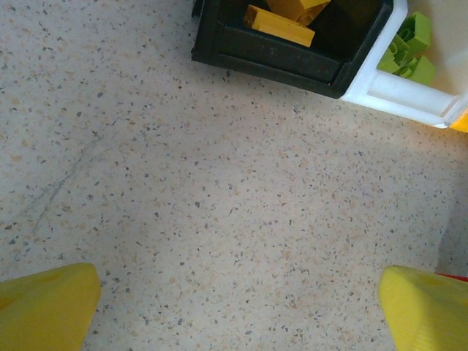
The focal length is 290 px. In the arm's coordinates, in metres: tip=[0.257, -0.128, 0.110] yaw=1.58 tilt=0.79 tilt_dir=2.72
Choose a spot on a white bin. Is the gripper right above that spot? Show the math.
White bin: at (437, 105)
Where the gripper would land: (179, 260)
Offset right in the picture ≈ 0.208 m
Offset up in the picture ≈ 0.127 m
Picture right, in the arm's axes = (cos(yaw), sin(yaw)) = (cos(1.58), sin(1.58)) = (-0.009, 1.000)
Picture up, in the arm's axes = (-sin(yaw), cos(yaw)) = (-1.000, -0.009)
Move = offset right × picture right + offset up × picture up = 0.208 × (-0.009, 1.000) + 0.127 × (-1.000, -0.009) = (-0.129, 0.207) m
Goal = tip + move = (0.257, -0.128) + (-0.129, 0.207) = (0.128, 0.079) m
Length of the move = √((-0.129)² + 0.207²) = 0.244 m
Lined up (within 0.02 m)? 0.244 ≥ 0.02, so no
